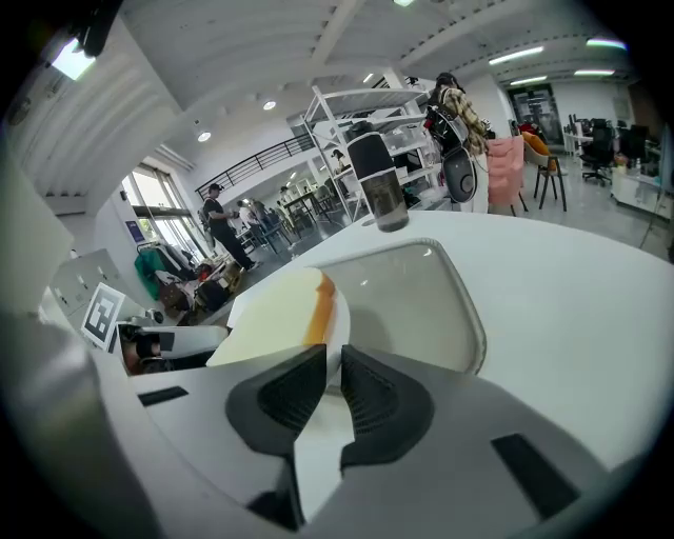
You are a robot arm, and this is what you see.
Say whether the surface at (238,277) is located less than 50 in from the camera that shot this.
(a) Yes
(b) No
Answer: b
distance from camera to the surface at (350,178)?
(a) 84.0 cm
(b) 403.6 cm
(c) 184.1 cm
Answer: c
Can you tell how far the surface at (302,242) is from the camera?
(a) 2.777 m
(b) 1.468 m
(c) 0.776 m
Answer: a
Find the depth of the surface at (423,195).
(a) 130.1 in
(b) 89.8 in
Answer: b
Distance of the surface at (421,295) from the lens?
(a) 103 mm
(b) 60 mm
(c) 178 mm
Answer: c
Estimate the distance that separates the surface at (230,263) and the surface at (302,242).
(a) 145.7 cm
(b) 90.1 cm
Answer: a
